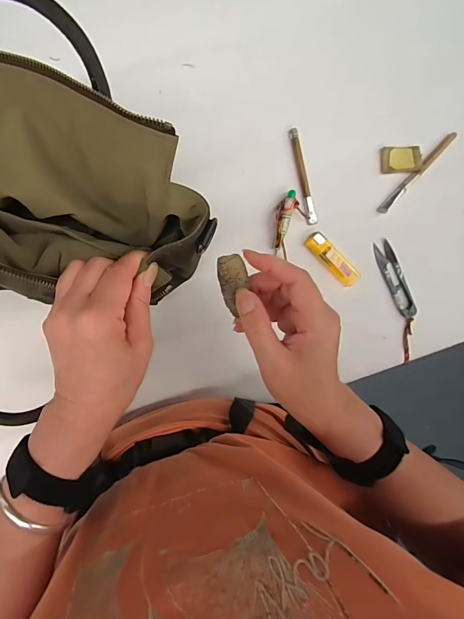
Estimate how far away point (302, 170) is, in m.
0.422
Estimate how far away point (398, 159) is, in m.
0.428
